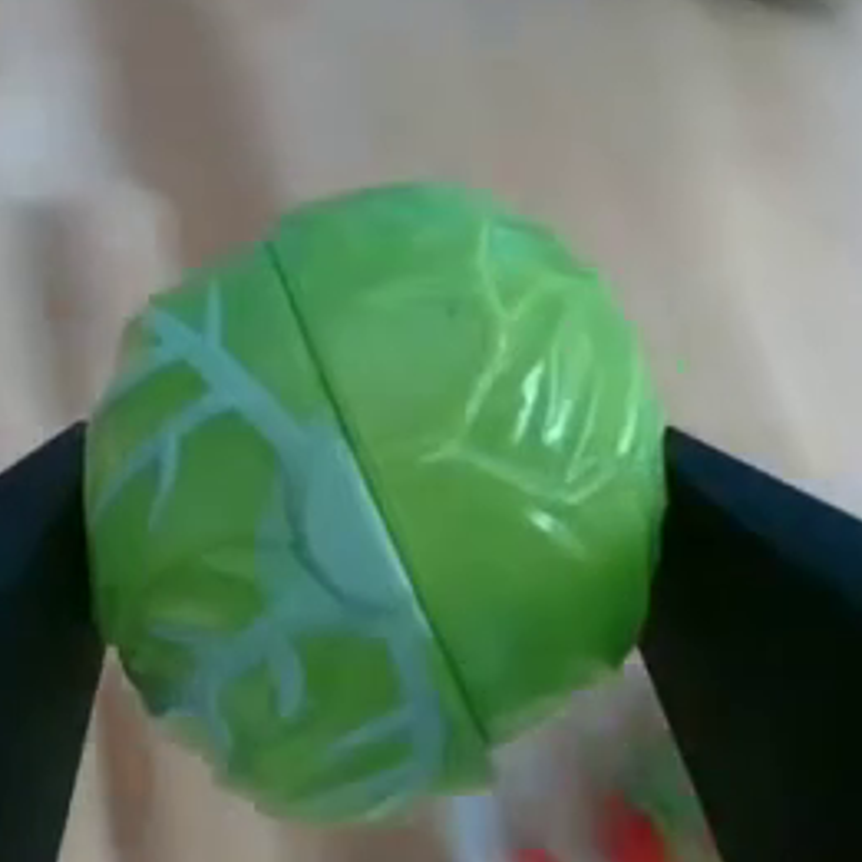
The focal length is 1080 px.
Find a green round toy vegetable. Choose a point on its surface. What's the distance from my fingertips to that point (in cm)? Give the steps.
Where the fingertips would meet: at (378, 467), depth ≈ 10.9 cm
Green round toy vegetable: at (378, 497), depth ≈ 7.8 cm
Forward = object depth - fingertip depth = 7.8 - 10.9 = -3.1 cm
Right of the fingertips ≈ -0.3 cm
Down from the fingertips ≈ -0.3 cm
Total distance = √(forward² + right² + down²) = √((-3.1)² + (-0.3)² + (-0.3)²) = 3.1 cm
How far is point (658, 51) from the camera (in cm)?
36.6
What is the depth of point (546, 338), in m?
0.085
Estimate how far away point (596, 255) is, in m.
0.339
